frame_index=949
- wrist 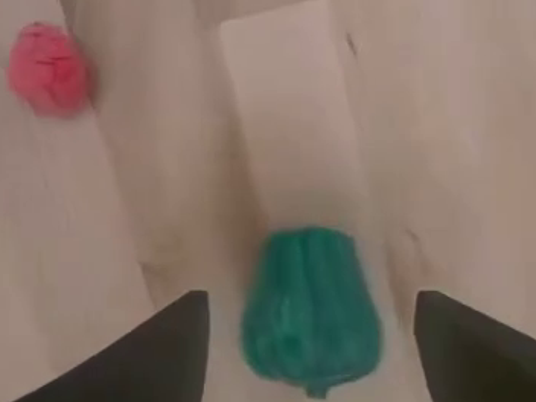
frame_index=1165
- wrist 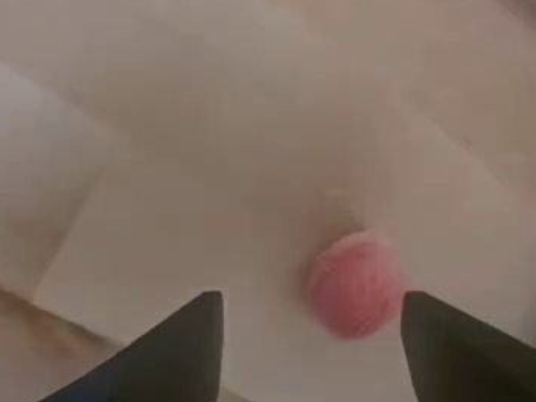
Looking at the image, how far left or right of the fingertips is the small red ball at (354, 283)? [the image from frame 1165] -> right 1.2 centimeters
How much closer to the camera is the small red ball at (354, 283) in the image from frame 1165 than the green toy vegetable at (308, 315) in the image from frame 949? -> 2.2 centimeters
